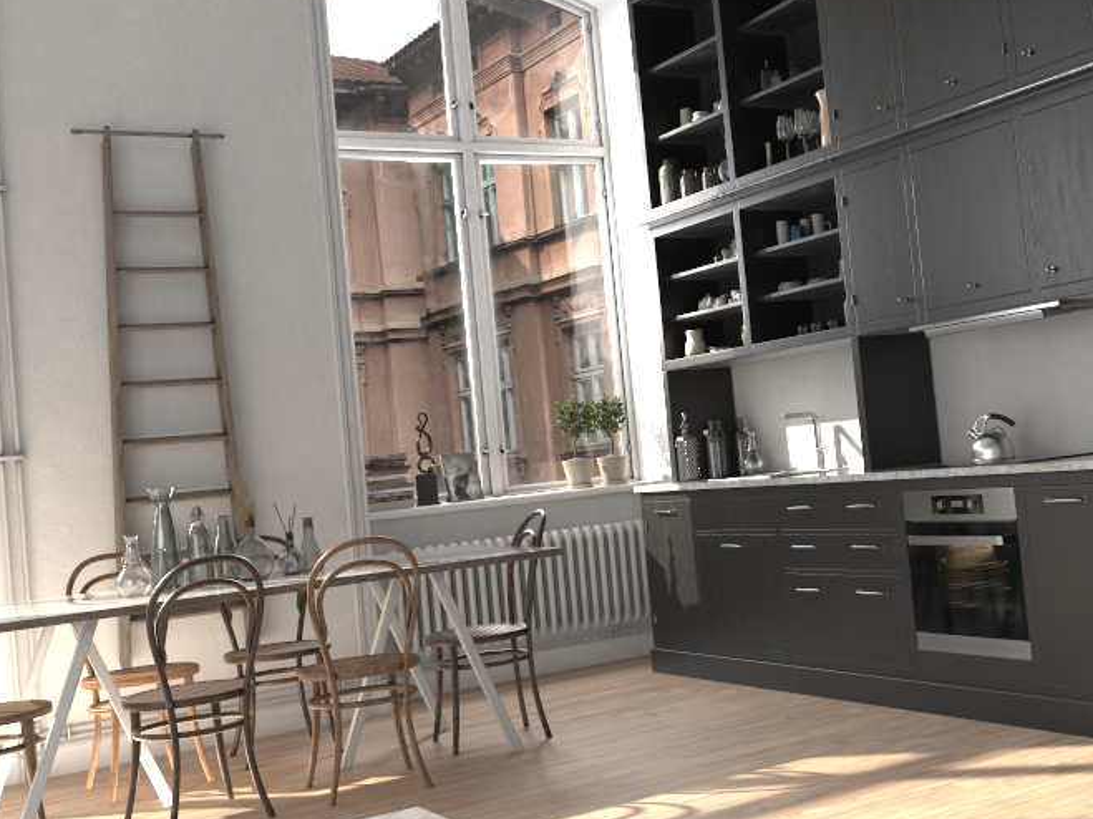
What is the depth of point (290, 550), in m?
5.73
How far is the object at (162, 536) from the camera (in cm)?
564.3
